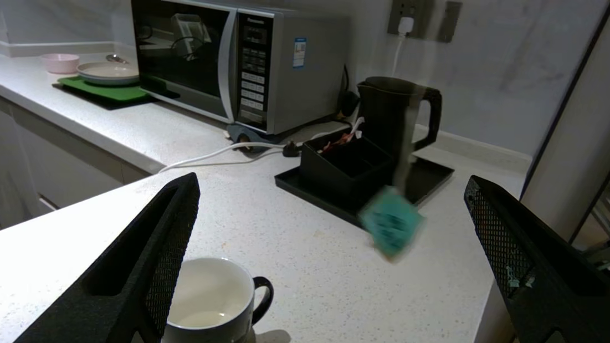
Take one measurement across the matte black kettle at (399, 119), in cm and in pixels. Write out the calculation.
Physical size ≈ 16.3 cm
Endpoints: (399, 79), (399, 157)
Size in pixels = 157 - 79 = 78 px
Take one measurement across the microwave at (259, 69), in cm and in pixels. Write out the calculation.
Physical size ≈ 57.0 cm
Endpoints: (137, 56), (342, 78)
Size in pixels = sqrt((342 - 137)^2 + (78 - 56)^2) = 206 px
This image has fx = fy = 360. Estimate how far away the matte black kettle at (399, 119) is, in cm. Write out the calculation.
Depth = focal length * physical size / size in pixels = 360 * 16.3 / 78 = 75.2 cm
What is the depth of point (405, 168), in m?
0.811
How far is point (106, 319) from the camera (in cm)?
7.1
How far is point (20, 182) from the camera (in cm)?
137.0
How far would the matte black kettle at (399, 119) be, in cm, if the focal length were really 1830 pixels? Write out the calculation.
Depth = focal length * physical size / size in pixels = 1830 * 16.3 / 78 = 382.4 cm
